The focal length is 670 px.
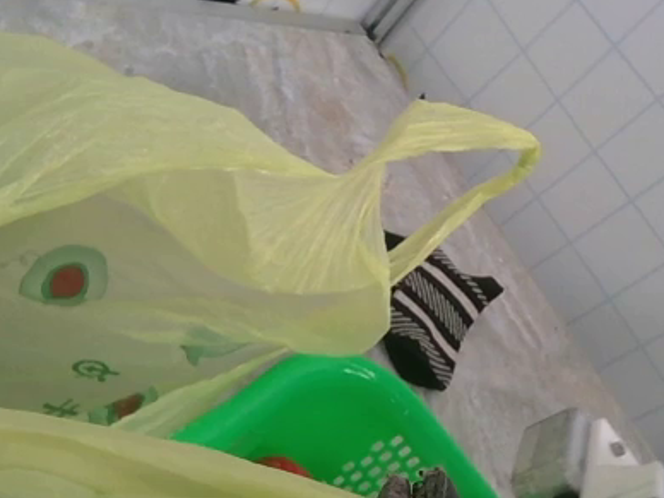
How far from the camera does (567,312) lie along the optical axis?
30.53 inches

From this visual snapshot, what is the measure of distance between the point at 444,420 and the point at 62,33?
0.40m

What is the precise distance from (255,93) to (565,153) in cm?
35.9

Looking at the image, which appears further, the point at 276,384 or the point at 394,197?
the point at 394,197

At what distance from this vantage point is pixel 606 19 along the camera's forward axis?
2.274 ft

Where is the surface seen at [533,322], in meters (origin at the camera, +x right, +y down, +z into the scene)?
(0.205, 0.075, 0.664)

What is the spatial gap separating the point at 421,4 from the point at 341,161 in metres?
0.32

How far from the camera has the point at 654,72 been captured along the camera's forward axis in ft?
2.19

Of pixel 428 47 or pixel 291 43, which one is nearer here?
pixel 291 43

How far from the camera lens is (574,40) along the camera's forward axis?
720 millimetres

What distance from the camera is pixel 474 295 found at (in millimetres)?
587

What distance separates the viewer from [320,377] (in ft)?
1.12

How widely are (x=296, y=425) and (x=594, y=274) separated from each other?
1.664 ft

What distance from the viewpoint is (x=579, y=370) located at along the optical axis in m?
0.66

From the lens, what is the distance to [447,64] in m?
0.83

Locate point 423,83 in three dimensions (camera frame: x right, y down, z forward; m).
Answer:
(0.117, -0.210, 0.856)

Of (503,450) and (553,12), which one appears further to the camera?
(553,12)

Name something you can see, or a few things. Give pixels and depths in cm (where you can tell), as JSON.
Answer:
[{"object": "striped cloth", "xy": [435, 314], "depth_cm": 55.4}, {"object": "plastic bag", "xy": [120, 211]}]
